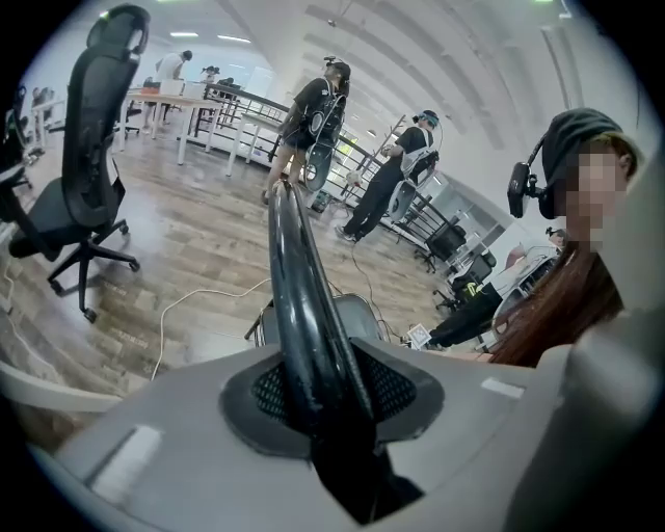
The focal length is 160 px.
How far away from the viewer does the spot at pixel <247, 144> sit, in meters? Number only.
2.032

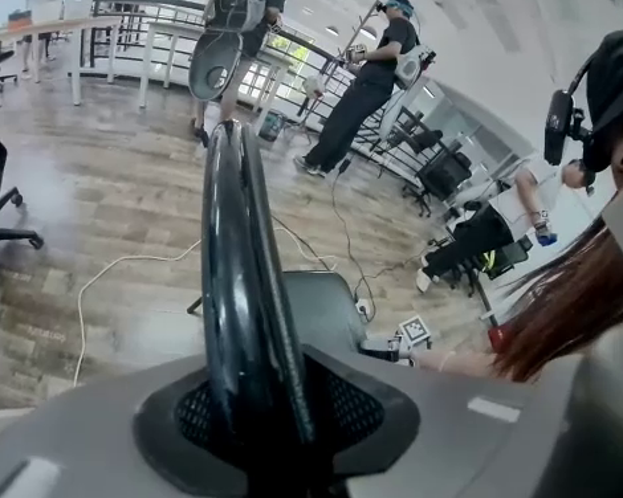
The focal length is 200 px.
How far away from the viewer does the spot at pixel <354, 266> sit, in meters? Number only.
1.408

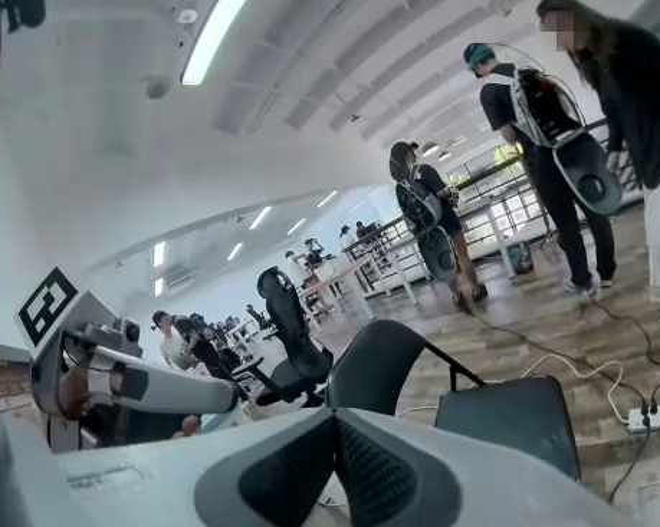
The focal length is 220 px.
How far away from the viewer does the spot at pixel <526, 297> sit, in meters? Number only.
1.325

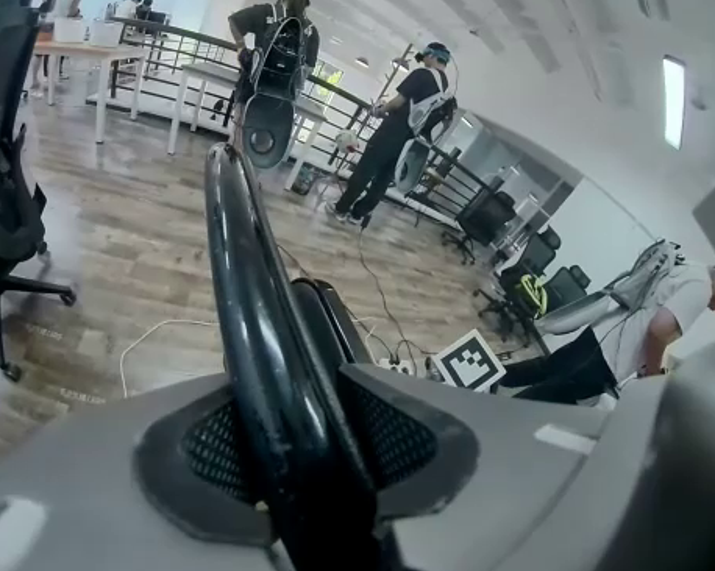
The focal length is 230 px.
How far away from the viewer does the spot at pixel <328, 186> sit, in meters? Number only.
2.567

